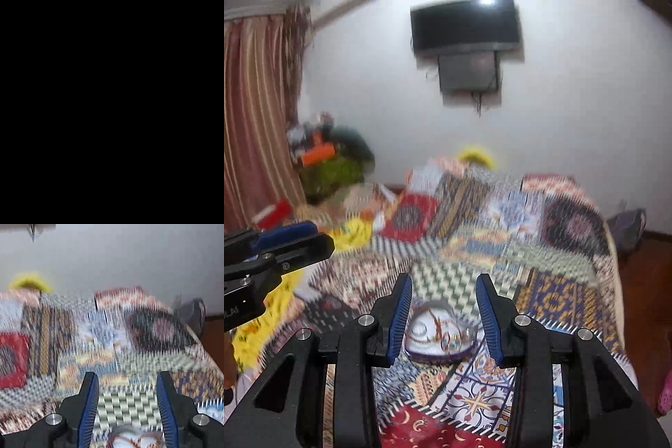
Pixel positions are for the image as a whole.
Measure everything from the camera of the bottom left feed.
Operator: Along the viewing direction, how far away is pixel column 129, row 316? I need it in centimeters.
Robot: Its depth is about 86.1 cm.
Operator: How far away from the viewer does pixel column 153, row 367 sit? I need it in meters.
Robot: Somewhere near 0.545 m.
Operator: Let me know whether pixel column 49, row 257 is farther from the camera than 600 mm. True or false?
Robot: true
